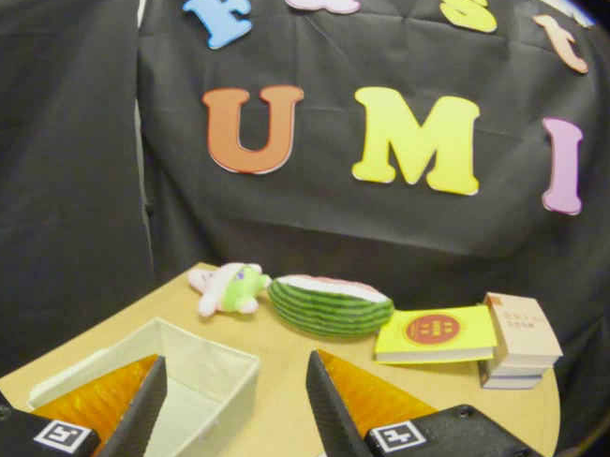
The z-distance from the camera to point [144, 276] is 111.4 cm.
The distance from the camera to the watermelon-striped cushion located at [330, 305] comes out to 61.8 cm.
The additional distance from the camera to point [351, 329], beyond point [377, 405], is 52.2 cm.
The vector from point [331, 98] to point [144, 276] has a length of 102.9 cm.
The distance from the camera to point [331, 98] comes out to 82.1 cm.
